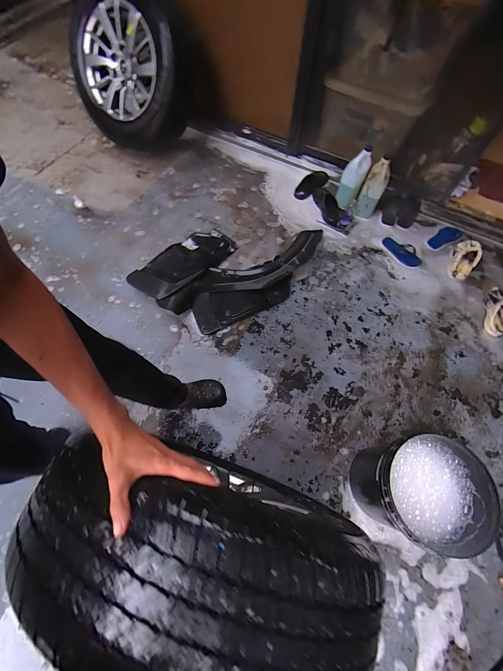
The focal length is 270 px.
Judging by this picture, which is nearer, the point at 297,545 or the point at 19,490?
the point at 297,545

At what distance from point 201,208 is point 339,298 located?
1018mm

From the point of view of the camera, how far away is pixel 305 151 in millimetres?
1906

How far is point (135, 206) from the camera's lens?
1.733 metres

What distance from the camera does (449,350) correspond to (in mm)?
1283

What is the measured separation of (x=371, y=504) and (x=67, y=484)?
38.27 inches

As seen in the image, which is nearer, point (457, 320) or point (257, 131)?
point (457, 320)

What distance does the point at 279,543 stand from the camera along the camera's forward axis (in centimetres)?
36.2

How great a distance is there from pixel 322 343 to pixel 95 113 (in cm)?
199.8

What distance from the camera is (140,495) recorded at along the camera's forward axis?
365 mm

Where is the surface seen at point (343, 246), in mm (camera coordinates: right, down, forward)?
(533, -512, 1575)

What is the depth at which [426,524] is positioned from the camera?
77.0cm

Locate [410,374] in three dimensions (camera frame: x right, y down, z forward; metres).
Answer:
(0.737, 0.180, 1.242)

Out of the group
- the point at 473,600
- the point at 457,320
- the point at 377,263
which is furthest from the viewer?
the point at 377,263

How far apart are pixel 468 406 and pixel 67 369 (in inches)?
57.71

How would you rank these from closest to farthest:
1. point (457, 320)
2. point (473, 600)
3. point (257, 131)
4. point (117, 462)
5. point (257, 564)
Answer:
point (257, 564)
point (117, 462)
point (473, 600)
point (457, 320)
point (257, 131)

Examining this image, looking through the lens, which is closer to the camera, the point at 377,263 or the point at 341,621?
the point at 341,621

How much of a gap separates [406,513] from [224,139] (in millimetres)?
2454

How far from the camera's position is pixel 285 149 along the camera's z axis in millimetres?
1886

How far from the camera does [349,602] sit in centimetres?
36.6

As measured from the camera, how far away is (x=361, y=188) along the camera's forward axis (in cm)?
149.8

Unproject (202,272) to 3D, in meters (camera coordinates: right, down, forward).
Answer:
(-0.257, -0.328, 1.441)

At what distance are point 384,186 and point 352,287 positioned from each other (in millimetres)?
579
